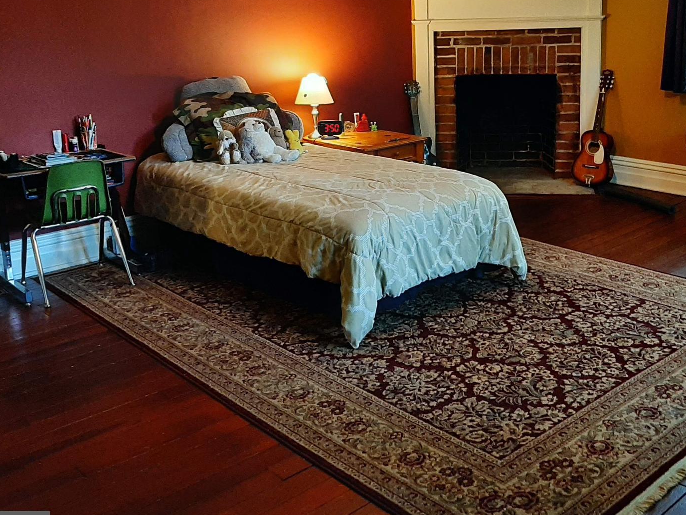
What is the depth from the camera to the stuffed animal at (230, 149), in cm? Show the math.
Edge pixels: (223, 130), (232, 164)
Actual span across the view ≈ 20.3 cm
Span in pixels = √((232 - 223)² + (164 - 130)²) = 35 px
Focal length ≈ 770 px
Depth = focal length · actual span / span in pixels = 770 · 20.3 / 35 = 446.6 cm
